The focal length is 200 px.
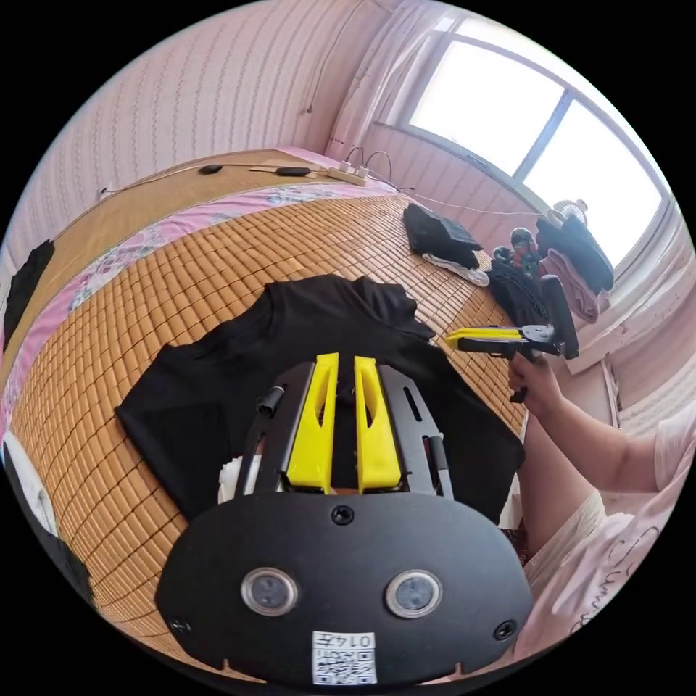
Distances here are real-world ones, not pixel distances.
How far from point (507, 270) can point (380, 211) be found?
49.5 centimetres

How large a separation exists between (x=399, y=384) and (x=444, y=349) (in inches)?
12.93

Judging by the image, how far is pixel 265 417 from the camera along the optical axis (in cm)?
7.9

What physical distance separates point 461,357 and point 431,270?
0.281 meters

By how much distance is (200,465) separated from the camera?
18.1 centimetres

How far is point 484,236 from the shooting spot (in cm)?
116.1

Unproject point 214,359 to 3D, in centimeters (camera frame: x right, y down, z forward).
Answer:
(-18.8, 0.7, 24.5)

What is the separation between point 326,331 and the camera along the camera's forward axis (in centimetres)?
31.7

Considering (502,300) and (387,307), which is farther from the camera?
(502,300)

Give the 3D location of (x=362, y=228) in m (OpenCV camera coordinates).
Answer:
(0.035, -0.368, 0.530)

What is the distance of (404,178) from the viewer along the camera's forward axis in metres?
1.211

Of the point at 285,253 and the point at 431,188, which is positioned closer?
the point at 285,253

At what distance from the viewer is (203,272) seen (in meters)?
0.306

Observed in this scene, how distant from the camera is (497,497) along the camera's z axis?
0.254 m

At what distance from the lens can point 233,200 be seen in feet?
1.502

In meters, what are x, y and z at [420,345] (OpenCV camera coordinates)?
(0.123, -0.017, 0.347)

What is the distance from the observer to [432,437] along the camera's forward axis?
7.3 cm

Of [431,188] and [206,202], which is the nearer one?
[206,202]

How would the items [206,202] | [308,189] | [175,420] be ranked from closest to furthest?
[175,420] → [206,202] → [308,189]

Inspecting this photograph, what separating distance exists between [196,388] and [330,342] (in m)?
0.204

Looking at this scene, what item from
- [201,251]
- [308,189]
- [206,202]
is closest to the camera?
[201,251]

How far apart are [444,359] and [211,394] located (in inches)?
14.77

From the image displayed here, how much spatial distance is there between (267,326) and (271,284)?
83mm
